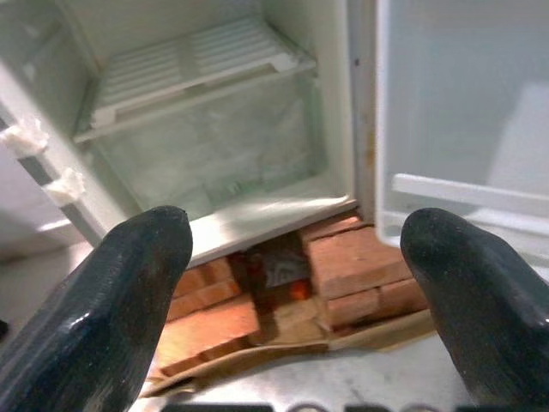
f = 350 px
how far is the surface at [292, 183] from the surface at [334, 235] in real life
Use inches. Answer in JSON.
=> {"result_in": 5.2}
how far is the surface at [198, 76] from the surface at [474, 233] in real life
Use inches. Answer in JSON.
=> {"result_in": 20.0}
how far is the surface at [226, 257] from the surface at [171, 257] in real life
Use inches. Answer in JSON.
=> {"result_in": 23.0}
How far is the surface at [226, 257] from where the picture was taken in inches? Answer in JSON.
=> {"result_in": 26.1}
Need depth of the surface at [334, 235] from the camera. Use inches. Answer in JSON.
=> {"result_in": 25.5}
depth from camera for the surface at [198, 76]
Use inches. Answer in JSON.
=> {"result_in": 20.3}
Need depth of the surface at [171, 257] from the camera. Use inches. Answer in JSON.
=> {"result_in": 3.5}
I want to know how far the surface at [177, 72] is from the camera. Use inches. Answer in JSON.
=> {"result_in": 21.5}
